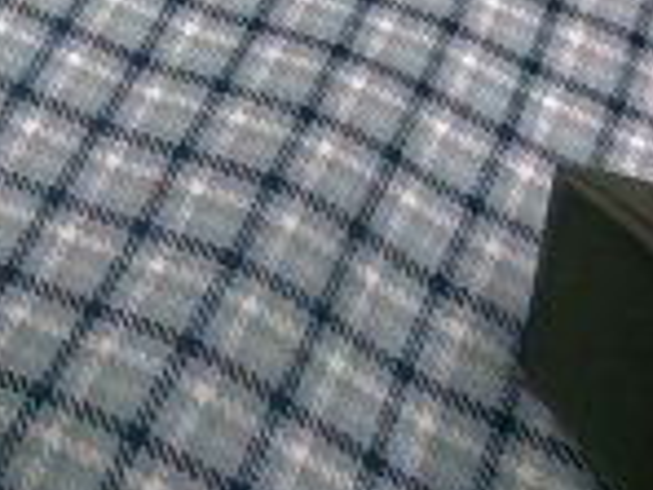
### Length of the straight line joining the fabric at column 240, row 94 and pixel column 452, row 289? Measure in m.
0.05 meters

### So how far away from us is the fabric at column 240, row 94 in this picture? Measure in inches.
6 inches

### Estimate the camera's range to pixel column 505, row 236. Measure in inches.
6 inches

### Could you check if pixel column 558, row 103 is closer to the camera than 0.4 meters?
yes

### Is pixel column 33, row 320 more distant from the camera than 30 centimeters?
no

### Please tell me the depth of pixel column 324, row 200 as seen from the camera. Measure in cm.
15 centimeters

